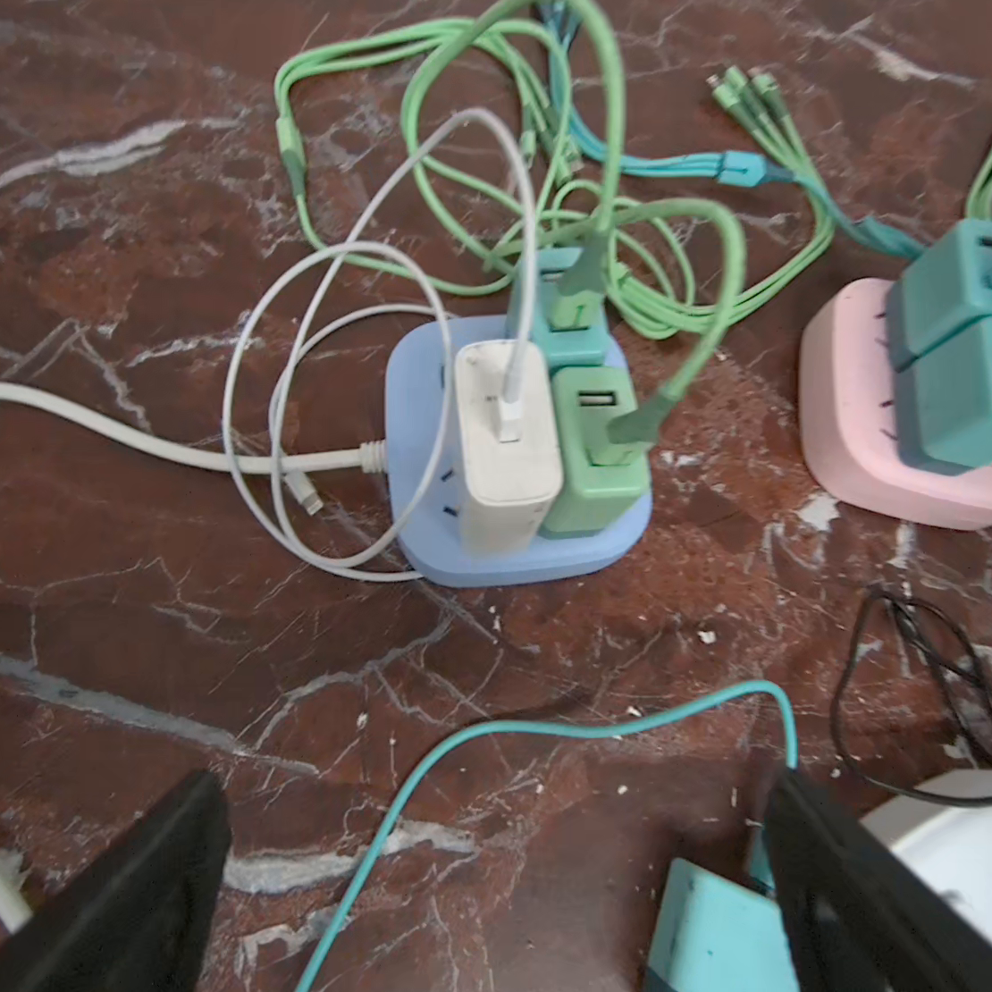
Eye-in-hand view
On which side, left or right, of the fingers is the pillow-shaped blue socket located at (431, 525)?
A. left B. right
A.
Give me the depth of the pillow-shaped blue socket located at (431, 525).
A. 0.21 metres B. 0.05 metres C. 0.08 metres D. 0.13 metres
A.
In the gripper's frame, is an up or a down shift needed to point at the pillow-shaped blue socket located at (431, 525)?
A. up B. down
B.
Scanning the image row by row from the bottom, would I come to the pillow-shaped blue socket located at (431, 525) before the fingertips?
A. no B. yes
A.
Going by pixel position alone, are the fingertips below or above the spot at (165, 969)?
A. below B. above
B.
